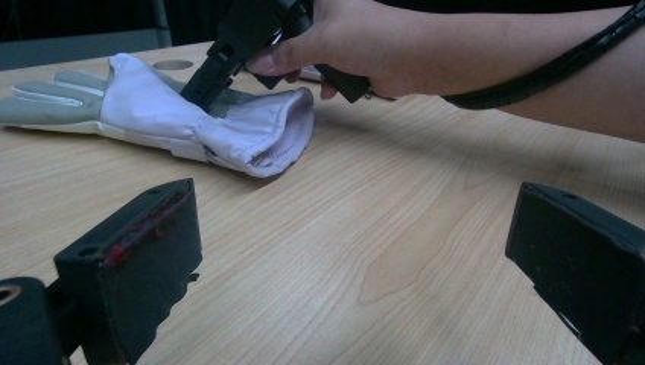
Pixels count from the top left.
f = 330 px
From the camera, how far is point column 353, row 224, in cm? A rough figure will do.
About 20 cm
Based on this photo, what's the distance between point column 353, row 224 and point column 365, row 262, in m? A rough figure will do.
About 0.03 m
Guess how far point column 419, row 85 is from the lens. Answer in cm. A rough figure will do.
About 24 cm
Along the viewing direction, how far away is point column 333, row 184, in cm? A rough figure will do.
About 23 cm
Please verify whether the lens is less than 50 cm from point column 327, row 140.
Yes
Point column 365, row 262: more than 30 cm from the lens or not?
No
